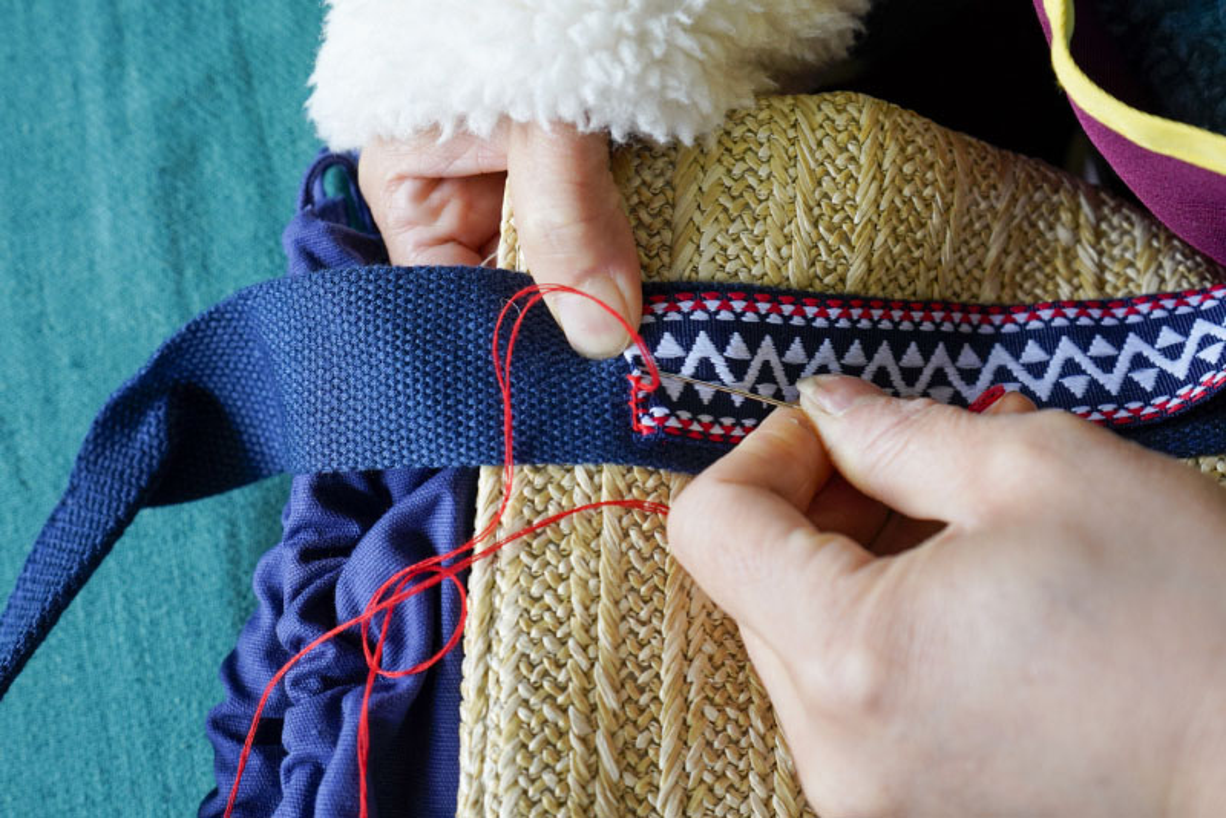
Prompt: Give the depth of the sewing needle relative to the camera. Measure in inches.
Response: Estimated at 8.7 inches.

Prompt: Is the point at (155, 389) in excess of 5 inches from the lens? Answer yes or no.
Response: yes

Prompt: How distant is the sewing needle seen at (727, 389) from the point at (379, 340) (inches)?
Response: I'd say 2.3 inches.

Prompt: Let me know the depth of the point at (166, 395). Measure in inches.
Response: The point at (166, 395) sits about 9.8 inches away.

